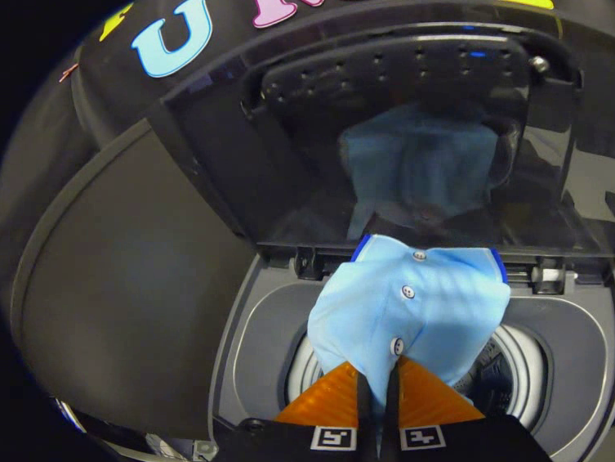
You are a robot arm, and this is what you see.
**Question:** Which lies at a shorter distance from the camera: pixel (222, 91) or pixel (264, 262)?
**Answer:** pixel (222, 91)

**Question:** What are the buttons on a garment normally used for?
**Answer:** Buttons are normally used to fasten the parts of a garment together.

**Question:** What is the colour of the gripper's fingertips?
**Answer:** Orange.

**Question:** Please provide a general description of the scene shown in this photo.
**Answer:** A gripper holds a piece of fabric with several buttons above the open top of a grey appliance that resembles a top-loading washing machine. The appliance's dark, glossy lid is raised and reflects the fabric. Colourful letters are visible on a dark surface at the top of the view.

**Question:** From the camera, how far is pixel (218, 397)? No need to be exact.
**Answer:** ~22 cm

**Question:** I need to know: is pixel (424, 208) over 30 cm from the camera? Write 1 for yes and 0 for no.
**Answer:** 0

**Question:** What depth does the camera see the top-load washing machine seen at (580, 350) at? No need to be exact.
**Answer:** ~11 cm

